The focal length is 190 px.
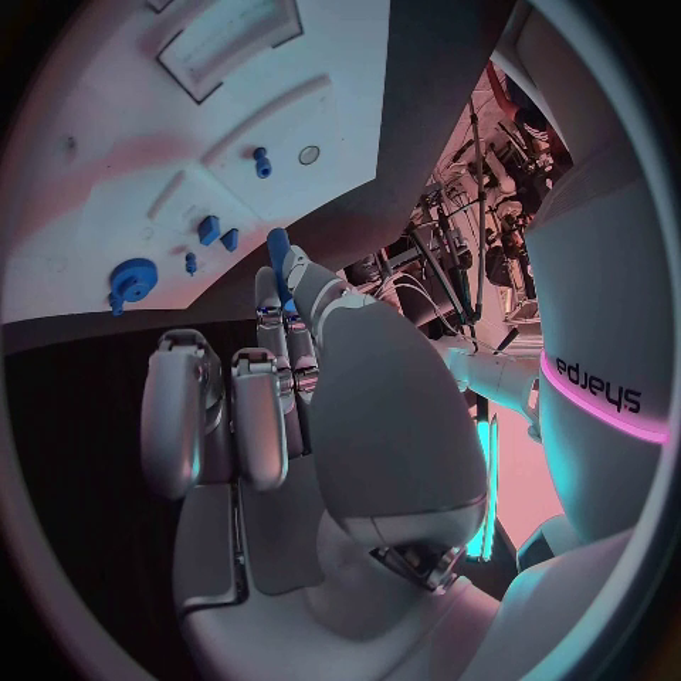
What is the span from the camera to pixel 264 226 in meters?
0.232

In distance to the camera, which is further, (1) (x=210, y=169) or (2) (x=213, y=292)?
(2) (x=213, y=292)

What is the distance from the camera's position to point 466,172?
1812 mm

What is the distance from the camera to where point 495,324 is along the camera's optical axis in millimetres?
2617

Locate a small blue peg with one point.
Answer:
[280, 256]

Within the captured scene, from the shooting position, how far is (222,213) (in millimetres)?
163

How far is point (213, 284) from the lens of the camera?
0.308 m

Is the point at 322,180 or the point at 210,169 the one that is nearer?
the point at 210,169

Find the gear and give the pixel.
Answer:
(132,278)

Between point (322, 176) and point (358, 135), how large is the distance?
5.8cm

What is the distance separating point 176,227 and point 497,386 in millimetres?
572

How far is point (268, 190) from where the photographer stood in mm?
174

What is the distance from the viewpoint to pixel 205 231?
0.514ft

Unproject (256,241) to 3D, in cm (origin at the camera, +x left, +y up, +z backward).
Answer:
(11.8, 11.7, -25.7)

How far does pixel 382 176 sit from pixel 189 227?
0.267 meters

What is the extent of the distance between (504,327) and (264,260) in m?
3.874

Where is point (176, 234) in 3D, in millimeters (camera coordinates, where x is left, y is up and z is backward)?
(167, 89, -149)

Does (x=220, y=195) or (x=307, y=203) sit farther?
(x=307, y=203)

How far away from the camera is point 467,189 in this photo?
6.299ft
